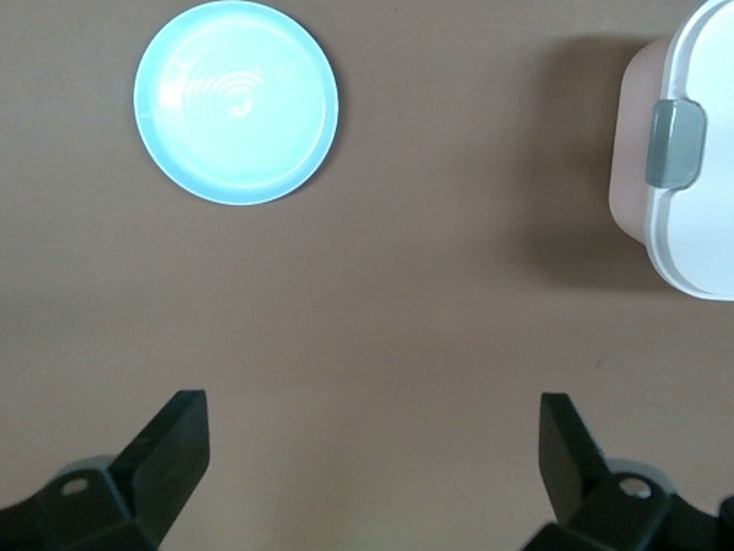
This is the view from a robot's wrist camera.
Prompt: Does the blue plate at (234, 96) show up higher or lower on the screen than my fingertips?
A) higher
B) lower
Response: A

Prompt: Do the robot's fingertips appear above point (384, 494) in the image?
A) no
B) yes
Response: B

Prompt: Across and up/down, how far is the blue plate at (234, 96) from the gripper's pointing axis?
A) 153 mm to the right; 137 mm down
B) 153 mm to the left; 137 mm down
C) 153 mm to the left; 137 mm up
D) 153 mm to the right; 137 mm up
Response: C

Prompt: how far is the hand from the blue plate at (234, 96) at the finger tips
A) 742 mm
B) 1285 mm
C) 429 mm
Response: C

